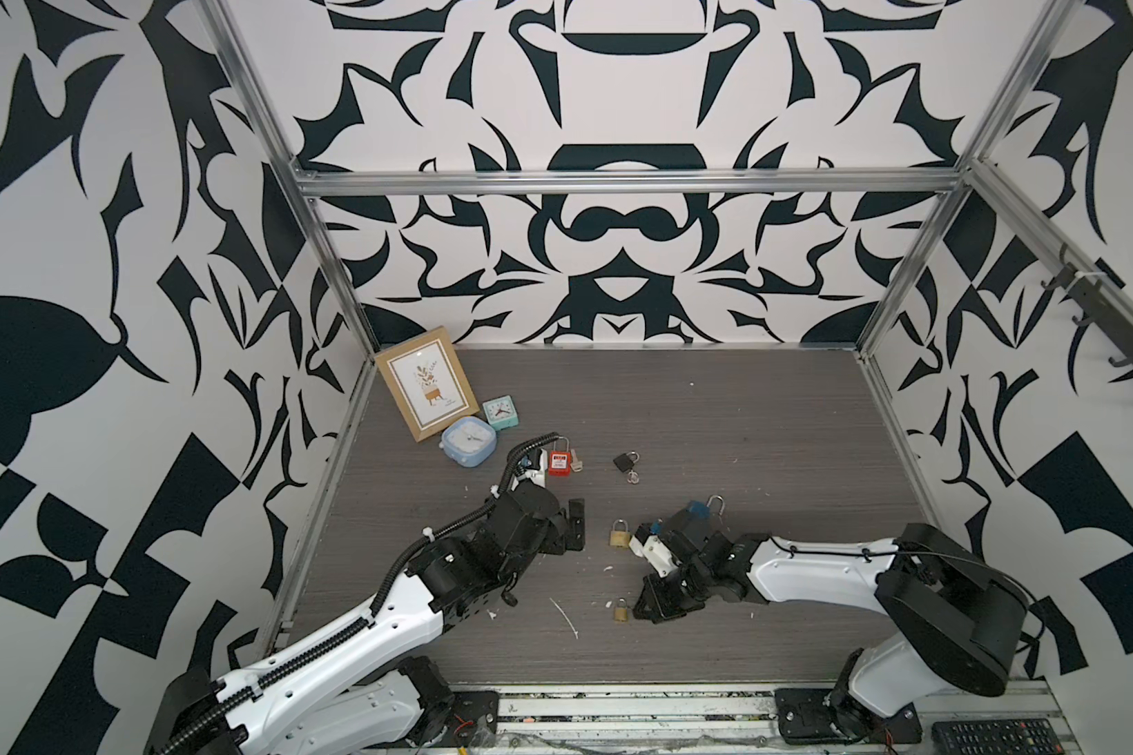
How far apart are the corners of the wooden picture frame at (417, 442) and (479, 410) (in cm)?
13.8
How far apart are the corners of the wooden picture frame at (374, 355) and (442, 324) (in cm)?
13.9
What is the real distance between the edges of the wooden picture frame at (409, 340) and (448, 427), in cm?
19.1
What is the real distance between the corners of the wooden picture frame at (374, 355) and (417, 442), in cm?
19.0
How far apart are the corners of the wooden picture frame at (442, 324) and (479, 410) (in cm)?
19.0
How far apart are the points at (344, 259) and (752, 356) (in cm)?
93.5
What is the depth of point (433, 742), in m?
0.73
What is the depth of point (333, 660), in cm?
45.6
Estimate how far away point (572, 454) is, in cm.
104.5
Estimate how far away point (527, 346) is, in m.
1.29
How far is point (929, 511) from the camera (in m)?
1.04
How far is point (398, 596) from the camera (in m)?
0.51
